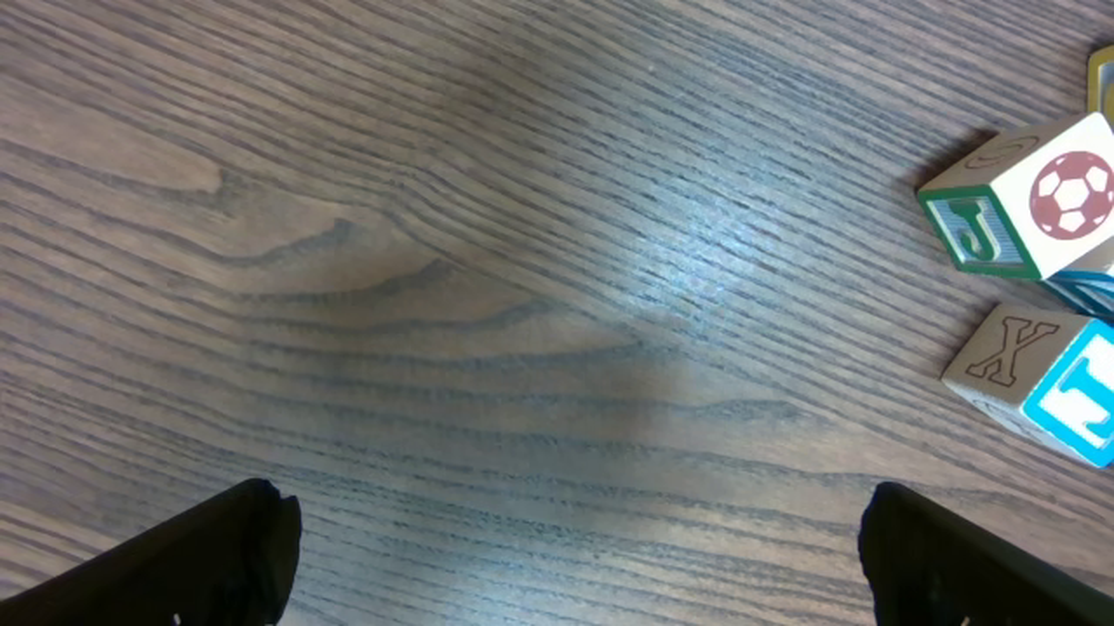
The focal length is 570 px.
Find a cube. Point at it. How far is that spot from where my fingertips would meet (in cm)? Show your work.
Where the fingertips would meet: at (553, 514), depth ≈ 9.5 cm
Cube: at (1019, 206), depth ≈ 13.7 cm
Forward = object depth - fingertip depth = 13.7 - 9.5 = 4.2 cm
Right of the fingertips ≈ 11.3 cm
Down from the fingertips ≈ -6.0 cm
Straight-line distance = √(forward² + right² + down²) = √(4.2² + 11.3² + (-6.0)²) = 13.5 cm
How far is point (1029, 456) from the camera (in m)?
0.178
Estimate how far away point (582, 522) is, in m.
0.178
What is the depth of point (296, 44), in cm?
15.8
